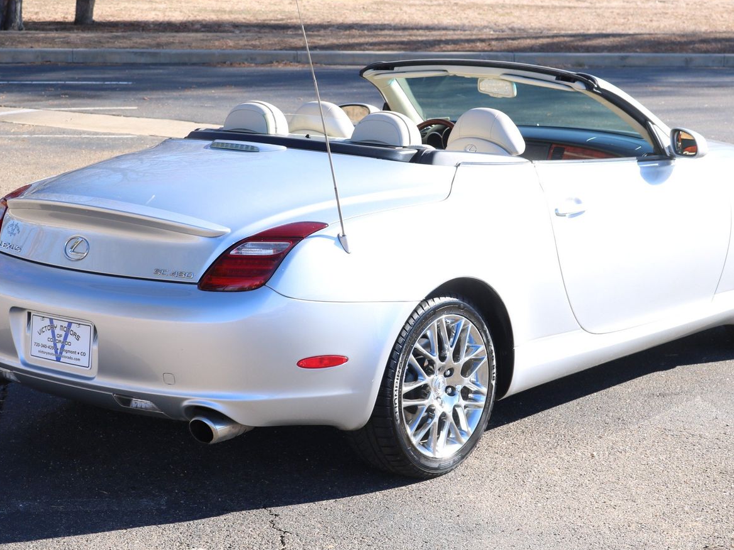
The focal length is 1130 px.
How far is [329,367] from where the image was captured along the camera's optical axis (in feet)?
12.0

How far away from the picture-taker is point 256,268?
3616 mm

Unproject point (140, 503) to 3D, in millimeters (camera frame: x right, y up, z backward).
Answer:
(-772, -779, -3866)

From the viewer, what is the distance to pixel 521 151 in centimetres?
456

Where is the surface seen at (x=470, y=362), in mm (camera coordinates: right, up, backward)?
(382, -324, -4168)

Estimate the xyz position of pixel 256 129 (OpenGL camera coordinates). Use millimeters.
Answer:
(-474, 623, -4844)

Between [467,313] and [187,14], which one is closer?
[467,313]

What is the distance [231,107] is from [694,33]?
1332cm

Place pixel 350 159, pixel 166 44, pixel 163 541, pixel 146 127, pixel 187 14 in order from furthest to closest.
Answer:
pixel 187 14 → pixel 166 44 → pixel 146 127 → pixel 350 159 → pixel 163 541

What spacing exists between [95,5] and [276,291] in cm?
2900

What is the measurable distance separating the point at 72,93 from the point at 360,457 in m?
12.3

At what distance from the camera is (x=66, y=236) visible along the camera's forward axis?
3909 mm

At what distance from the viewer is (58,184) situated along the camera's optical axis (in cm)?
423

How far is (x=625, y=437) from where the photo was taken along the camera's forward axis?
451cm

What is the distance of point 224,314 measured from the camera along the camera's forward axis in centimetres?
355

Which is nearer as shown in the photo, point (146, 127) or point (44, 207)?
point (44, 207)

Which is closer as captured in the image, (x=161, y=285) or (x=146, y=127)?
(x=161, y=285)

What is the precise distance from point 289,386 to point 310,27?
22.1m

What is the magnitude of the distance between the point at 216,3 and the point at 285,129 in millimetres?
28319

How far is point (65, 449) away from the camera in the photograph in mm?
4319

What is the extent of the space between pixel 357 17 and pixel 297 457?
2432 centimetres

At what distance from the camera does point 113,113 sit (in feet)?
44.2

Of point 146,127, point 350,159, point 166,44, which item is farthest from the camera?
point 166,44
